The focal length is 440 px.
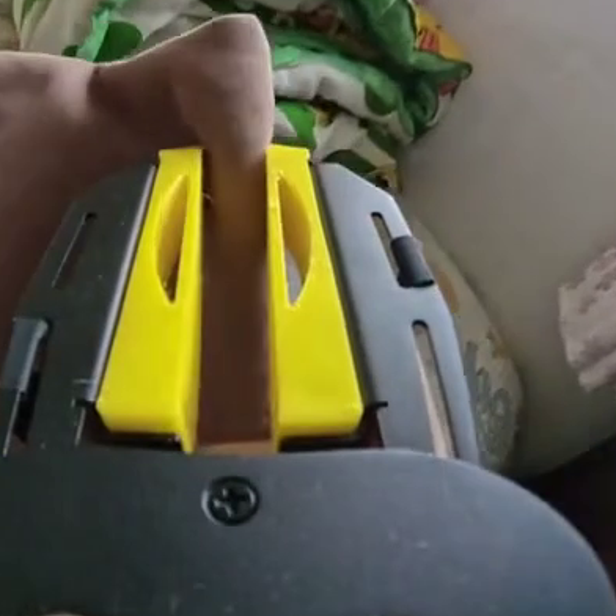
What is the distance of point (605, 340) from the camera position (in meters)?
0.825

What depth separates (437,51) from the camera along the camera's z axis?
944 millimetres

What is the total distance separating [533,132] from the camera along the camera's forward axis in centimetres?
100.8

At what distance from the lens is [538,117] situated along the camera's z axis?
987 mm

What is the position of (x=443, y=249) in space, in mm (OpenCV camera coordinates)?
(395, -155, 1271)

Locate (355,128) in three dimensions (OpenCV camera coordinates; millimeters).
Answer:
(106, -363, 866)

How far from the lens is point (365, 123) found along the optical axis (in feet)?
2.911

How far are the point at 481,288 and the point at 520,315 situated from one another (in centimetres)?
13.5

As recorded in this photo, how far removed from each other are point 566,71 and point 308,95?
2.248 feet

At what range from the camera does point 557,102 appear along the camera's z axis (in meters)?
0.940

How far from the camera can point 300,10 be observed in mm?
669

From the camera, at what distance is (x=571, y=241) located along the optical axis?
1.003m

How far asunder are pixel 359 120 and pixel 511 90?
48.6 cm

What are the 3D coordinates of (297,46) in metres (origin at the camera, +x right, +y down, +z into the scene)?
(-0.008, -0.458, 0.697)

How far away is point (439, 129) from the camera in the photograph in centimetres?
119.9
